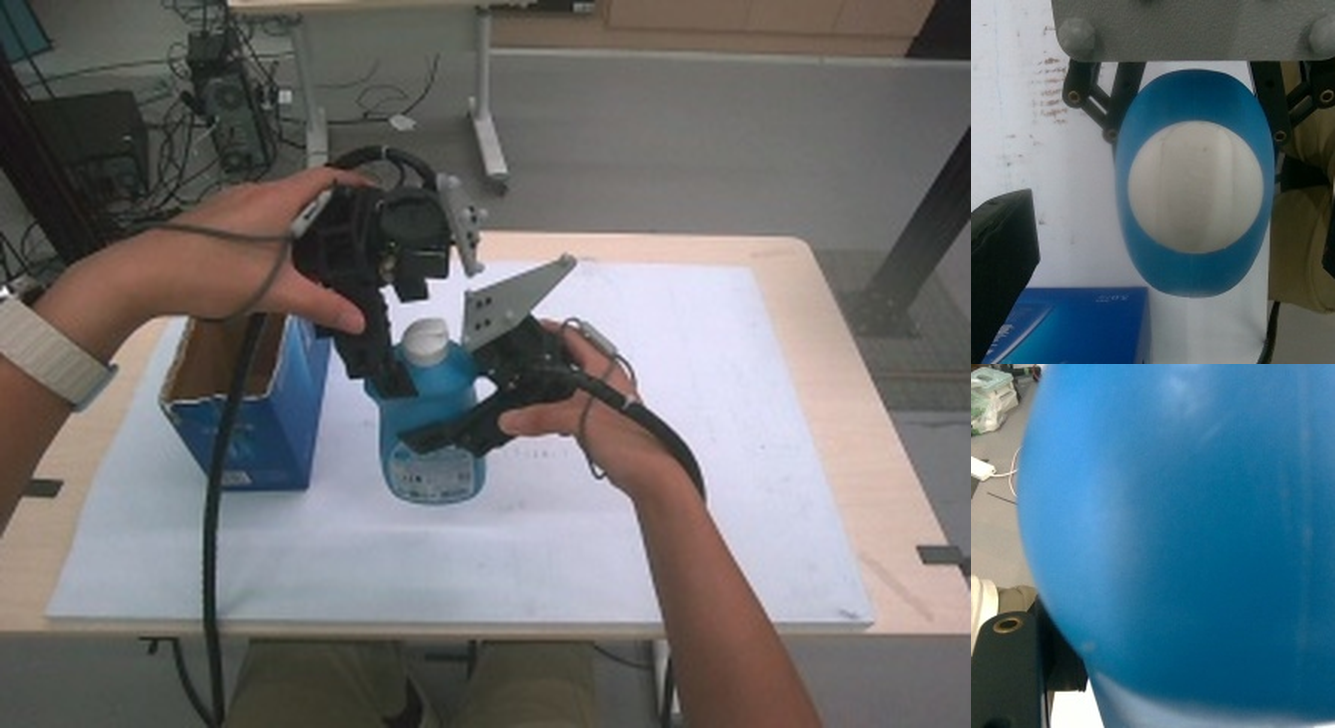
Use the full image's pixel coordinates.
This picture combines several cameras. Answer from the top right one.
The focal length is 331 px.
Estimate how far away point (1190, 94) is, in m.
0.092
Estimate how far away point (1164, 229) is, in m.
0.082
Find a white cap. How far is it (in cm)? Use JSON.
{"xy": [1196, 185], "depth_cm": 7.6}
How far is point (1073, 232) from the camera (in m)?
0.376
